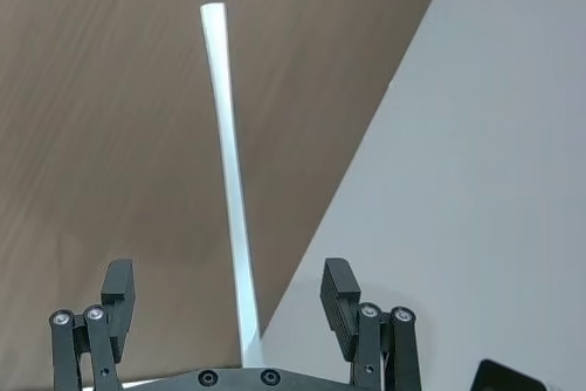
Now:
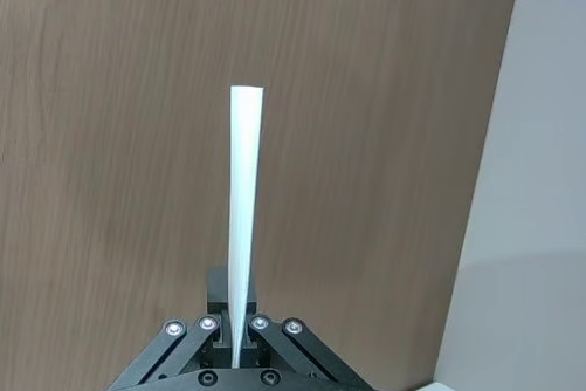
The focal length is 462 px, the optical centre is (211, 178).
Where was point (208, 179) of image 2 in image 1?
[88, 145]
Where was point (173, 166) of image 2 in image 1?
[60, 127]
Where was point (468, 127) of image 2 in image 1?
[326, 165]
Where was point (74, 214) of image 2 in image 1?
out of view
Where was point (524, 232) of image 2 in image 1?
[343, 259]
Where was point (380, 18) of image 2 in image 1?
[269, 58]
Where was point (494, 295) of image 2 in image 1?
[309, 304]
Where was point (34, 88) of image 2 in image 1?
out of view
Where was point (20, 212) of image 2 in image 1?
out of view
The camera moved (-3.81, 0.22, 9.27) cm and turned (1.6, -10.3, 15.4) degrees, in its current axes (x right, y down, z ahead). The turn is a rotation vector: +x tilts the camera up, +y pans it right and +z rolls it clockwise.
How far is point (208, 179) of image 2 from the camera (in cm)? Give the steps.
In image 1: (88, 145)
Lens distortion: small
With the camera's turn undone = (88, 145) rotated by (-1.6, 10.3, -15.4) degrees = (170, 181)
Shift in x = 170 - 208 = -38 px
Pixels from centre = 170 - 211 = -41 px
Depth = (focal length * move right - pixels from centre * move ahead) / shift = (462 * (-3.81) - (-41) * 9.27) / (-38) = (-1760.22 - (-380.07)) / (-38) = -1380.15 / (-38) = 36.3 cm
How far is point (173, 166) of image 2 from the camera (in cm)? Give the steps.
In image 1: (60, 127)
Lens distortion: small
With the camera's turn undone = (60, 127) rotated by (-1.6, 10.3, -15.4) degrees = (141, 171)
Shift in x = 141 - 173 = -32 px
Pixels from centre = 141 - 211 = -70 px
Depth = (focal length * move right - pixels from centre * move ahead) / shift = (462 * (-3.81) - (-70) * 9.27) / (-32) = (-1760.22 - (-648.9)) / (-32) = -1111.32 / (-32) = 34.7 cm
